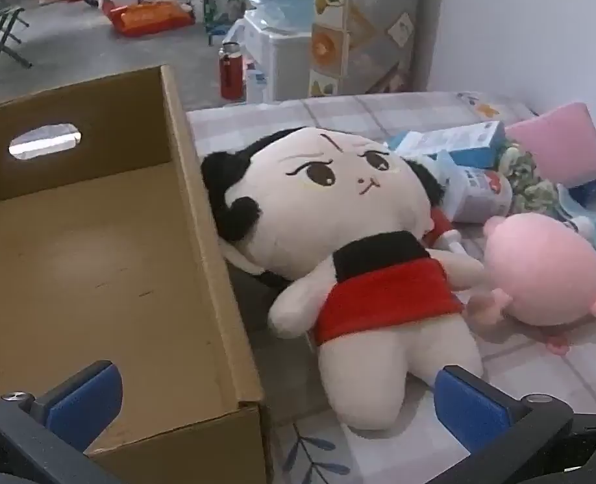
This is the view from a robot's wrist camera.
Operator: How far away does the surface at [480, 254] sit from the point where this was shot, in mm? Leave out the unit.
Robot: 392
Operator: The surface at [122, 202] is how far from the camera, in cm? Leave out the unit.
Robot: 42.7
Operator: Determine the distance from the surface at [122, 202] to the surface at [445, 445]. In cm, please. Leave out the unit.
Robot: 33.8
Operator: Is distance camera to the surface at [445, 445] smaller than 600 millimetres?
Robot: Yes
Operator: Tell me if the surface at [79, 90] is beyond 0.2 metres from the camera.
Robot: Yes
